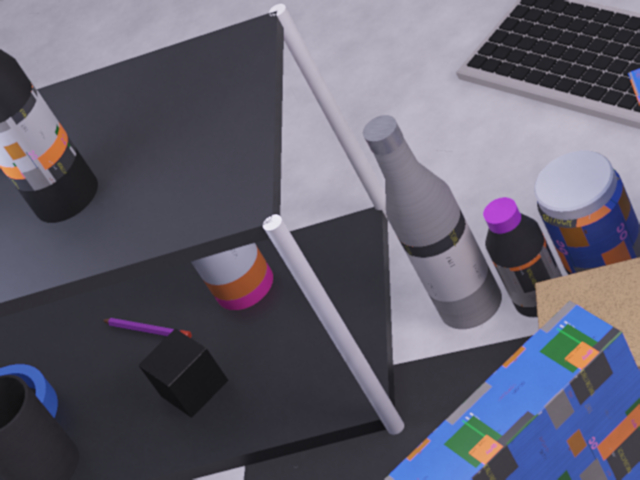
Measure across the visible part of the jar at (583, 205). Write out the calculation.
Actual size ~ 10.2 cm
Edge pixels: (563, 155), (607, 264)
Apparent size = sqrt((607 - 563)**2 + (264 - 155)**2) = 118 px
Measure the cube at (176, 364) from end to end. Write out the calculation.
Actual size ~ 6.8 cm
Edge pixels: (157, 346), (210, 398)
Apparent size = sqrt((210 - 157)**2 + (398 - 346)**2) = 74 px
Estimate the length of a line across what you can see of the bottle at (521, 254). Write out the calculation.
Actual size ~ 4.9 cm
Edge pixels: (495, 268), (546, 243)
Apparent size = sqrt((546 - 495)**2 + (268 - 243)**2) = 57 px
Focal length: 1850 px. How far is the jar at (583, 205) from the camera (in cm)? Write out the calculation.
Depth = focal length * actual size / apparent size = 1850 * 10.2 / 118 = 159.9 cm
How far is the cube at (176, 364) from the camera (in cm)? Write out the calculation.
Depth = focal length * actual size / apparent size = 1850 * 6.8 / 74 = 170.0 cm
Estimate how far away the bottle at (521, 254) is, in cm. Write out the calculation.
Depth = focal length * actual size / apparent size = 1850 * 4.9 / 57 = 159.0 cm
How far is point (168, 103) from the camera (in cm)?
159.3
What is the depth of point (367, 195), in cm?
183.2
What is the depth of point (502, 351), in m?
1.625
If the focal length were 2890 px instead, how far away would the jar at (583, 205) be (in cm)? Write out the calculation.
Depth = focal length * actual size / apparent size = 2890 * 10.2 / 118 = 249.8 cm
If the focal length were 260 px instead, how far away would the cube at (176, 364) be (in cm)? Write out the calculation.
Depth = focal length * actual size / apparent size = 260 * 6.8 / 74 = 23.9 cm
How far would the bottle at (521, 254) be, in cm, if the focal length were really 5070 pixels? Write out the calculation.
Depth = focal length * actual size / apparent size = 5070 * 4.9 / 57 = 435.8 cm
